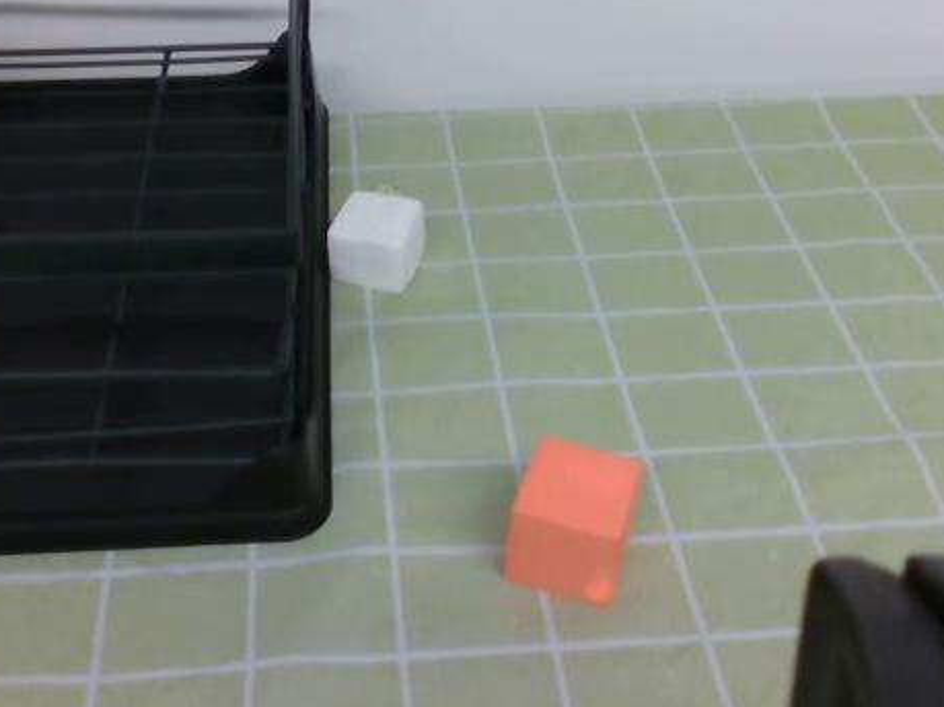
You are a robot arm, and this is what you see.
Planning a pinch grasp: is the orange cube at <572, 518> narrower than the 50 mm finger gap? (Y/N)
Y.
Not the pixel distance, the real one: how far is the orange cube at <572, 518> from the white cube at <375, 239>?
165 mm.
